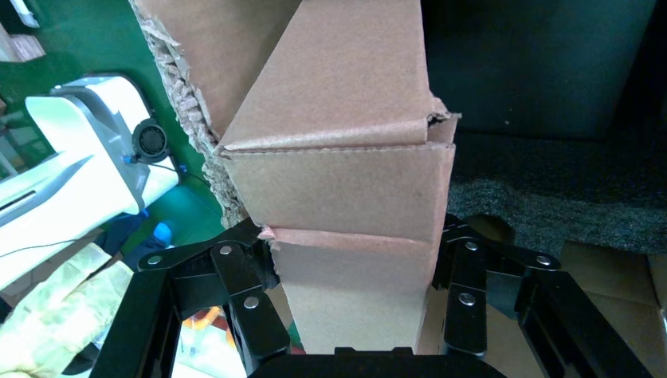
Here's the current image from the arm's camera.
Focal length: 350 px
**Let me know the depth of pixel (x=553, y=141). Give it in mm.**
about 329 mm

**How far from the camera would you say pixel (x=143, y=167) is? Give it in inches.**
about 67.0 in

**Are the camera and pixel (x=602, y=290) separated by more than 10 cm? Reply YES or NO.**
YES

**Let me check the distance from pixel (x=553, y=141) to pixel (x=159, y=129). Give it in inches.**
about 68.4 in

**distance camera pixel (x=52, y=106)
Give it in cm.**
about 153.3 cm

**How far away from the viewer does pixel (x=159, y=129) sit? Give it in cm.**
about 168.8 cm

